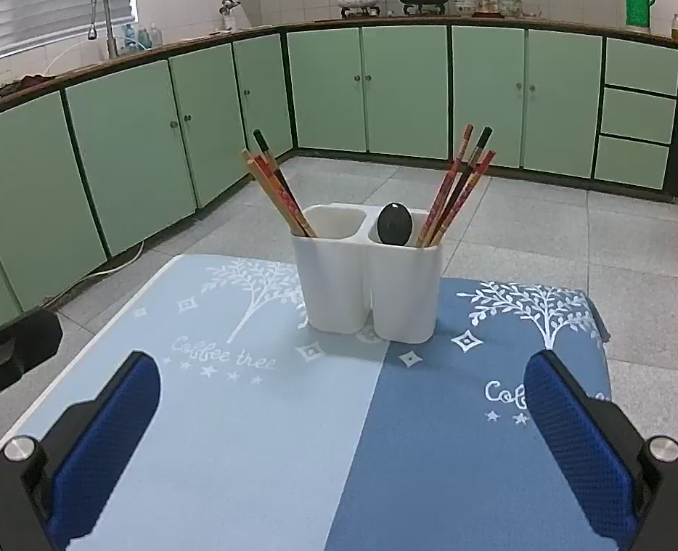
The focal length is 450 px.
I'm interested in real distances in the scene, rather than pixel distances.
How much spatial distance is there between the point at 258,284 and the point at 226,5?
7.840 ft

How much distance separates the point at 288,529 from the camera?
11.75 inches

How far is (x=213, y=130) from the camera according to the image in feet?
6.20

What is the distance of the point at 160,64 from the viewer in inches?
59.47

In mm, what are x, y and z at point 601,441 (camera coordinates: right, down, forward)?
(54, 36, 77)

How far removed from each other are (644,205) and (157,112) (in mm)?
2170

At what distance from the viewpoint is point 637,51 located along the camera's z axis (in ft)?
4.62

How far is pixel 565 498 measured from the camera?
0.939 feet

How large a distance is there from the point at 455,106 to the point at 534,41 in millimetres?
512

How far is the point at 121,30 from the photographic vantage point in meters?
1.82

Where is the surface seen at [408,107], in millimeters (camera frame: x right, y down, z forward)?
(348, -838, 2097)

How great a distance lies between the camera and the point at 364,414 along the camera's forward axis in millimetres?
388

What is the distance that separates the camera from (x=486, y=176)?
6.828ft

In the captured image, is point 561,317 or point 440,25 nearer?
point 561,317

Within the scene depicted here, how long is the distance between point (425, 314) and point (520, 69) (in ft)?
5.78

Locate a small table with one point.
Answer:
[595,331]

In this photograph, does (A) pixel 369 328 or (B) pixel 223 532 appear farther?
(A) pixel 369 328

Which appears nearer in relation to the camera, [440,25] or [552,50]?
[552,50]
